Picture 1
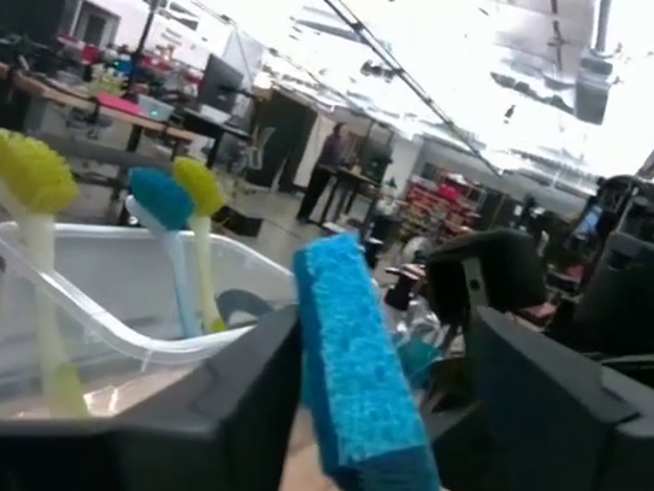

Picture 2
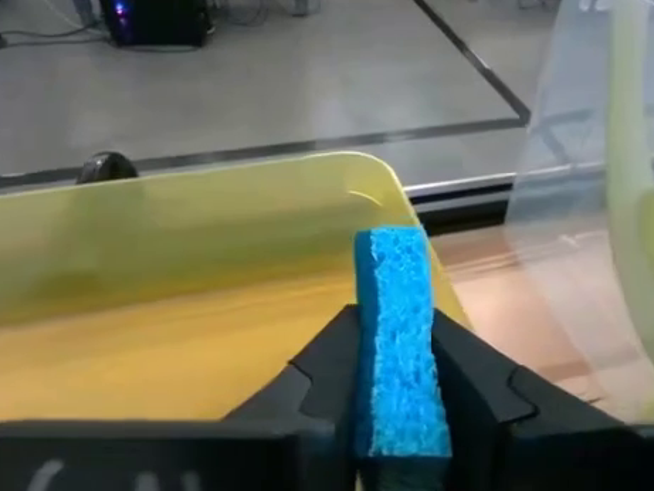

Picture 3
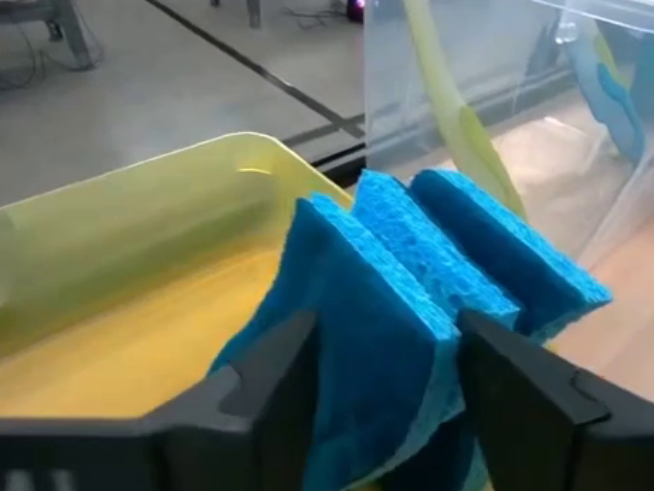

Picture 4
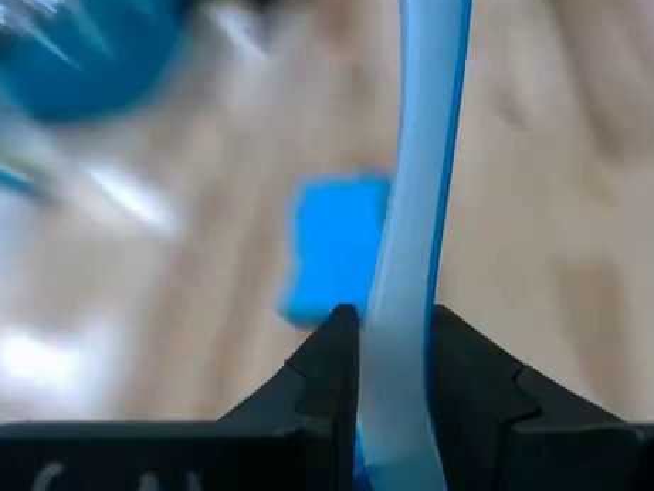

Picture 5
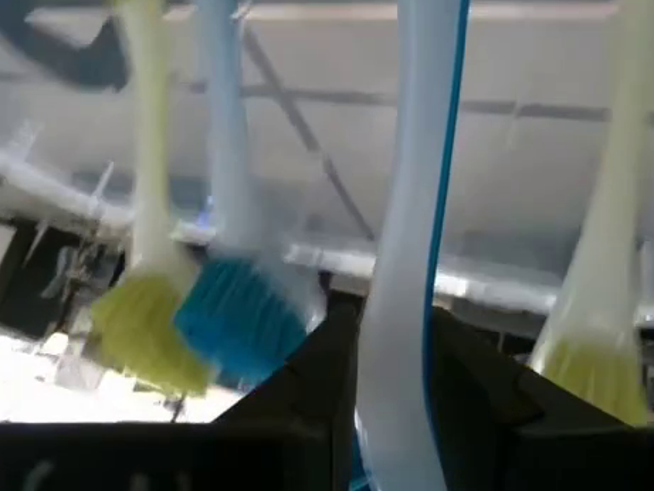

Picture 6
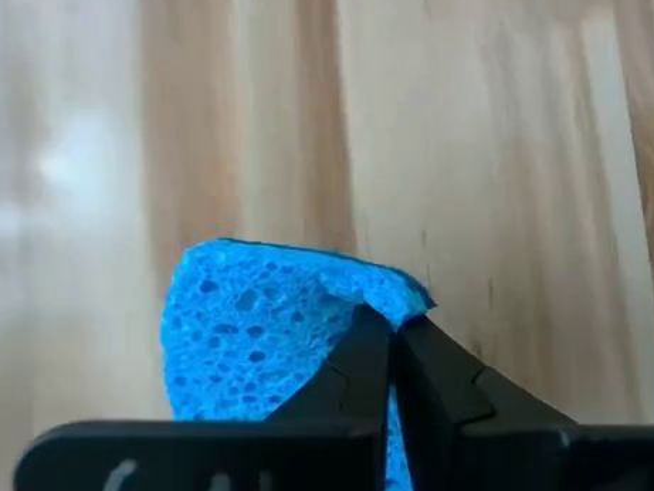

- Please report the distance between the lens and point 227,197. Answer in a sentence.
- It's about 17 cm away.
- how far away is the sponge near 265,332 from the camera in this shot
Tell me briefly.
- Roughly 11 cm.
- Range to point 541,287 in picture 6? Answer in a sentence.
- It's about 14 cm away.
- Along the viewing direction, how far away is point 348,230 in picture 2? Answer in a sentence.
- It's 22 cm away.
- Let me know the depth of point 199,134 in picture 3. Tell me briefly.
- Close to 210 cm.
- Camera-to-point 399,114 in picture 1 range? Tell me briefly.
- Somewhere near 514 cm.
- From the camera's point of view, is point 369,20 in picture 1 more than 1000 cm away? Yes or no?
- no
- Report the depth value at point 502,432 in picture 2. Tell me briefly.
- Roughly 6 cm from the viewpoint.
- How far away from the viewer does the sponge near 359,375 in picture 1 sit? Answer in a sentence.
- It's about 9 cm away.
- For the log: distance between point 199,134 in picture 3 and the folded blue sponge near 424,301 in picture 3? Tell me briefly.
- About 216 cm, straight-line.
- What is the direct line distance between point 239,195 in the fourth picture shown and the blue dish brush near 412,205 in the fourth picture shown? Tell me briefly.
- Straight line: 29 cm.
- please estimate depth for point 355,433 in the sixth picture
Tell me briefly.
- 4 cm, roughly.
